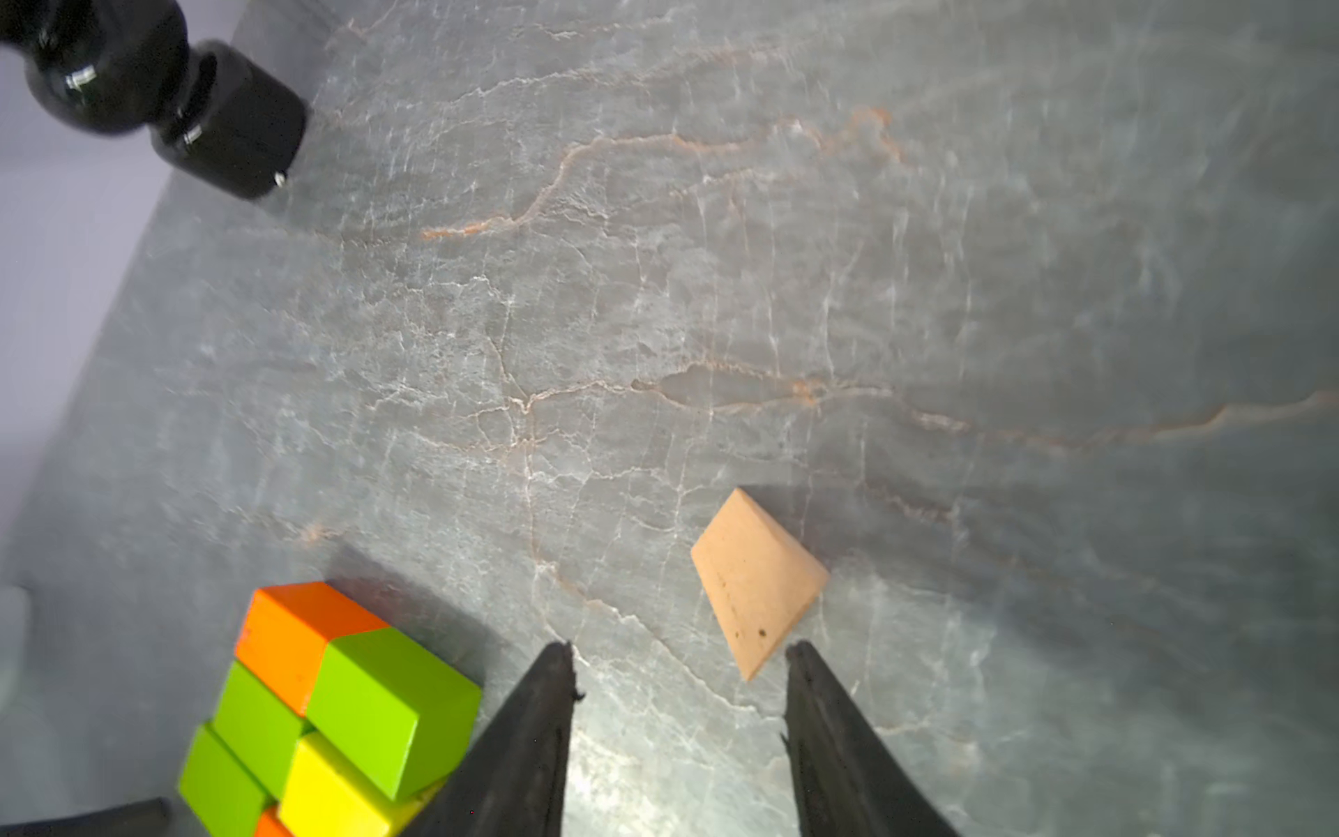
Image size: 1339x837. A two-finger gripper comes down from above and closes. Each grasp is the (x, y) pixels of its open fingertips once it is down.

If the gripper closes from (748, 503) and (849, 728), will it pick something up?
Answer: No

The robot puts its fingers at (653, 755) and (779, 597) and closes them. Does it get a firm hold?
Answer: No

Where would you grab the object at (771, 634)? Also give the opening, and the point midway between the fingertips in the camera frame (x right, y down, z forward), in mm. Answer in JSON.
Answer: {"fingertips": [[701, 629], [803, 496]], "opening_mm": 53, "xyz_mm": [26, 47, 151]}

